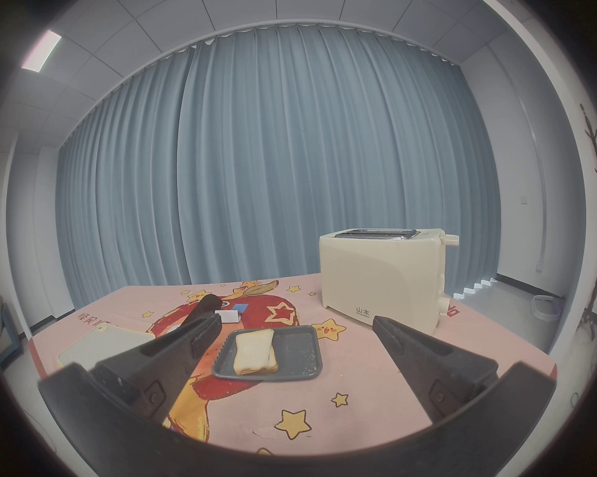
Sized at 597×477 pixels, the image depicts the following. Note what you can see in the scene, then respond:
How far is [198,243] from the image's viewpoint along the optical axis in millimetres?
1020

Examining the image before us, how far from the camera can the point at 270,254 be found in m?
1.05

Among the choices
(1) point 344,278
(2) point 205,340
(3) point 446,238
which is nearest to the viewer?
(2) point 205,340

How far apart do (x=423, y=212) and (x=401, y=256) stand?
1.23 meters

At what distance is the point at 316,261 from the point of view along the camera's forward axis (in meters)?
1.07

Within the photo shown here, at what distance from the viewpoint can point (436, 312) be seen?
0.19 metres

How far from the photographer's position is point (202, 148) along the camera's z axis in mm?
915

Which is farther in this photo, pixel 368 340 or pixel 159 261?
pixel 159 261

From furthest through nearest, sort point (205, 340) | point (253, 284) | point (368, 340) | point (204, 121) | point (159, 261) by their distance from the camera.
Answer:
point (159, 261), point (204, 121), point (253, 284), point (368, 340), point (205, 340)

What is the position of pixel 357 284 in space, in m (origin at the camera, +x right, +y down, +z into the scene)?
(0.101, 0.080, 0.262)

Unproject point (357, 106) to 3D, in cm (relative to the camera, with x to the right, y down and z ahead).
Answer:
(43.1, -95.7, 92.8)

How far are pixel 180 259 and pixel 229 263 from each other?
1.266 ft

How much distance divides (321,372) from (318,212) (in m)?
0.94

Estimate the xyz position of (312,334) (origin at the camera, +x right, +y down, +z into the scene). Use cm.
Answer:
(2.4, 16.3, 24.9)

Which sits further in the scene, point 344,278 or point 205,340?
point 344,278

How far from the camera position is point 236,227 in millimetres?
1018

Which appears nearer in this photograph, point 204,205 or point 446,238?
point 446,238

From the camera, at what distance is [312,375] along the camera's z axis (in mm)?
171

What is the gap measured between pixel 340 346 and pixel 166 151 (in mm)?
1494

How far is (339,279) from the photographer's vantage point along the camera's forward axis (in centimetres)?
29.3

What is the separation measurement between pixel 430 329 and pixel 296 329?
223 mm

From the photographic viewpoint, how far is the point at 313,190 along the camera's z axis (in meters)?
1.02

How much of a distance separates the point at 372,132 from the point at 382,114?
0.678ft
